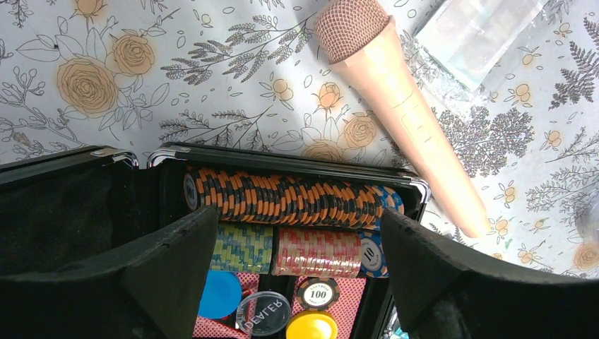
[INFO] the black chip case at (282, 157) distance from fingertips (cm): 9
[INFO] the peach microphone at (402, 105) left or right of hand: right
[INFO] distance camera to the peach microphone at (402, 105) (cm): 21
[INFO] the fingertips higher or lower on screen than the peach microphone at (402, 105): lower
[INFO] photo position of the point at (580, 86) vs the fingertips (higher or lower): higher
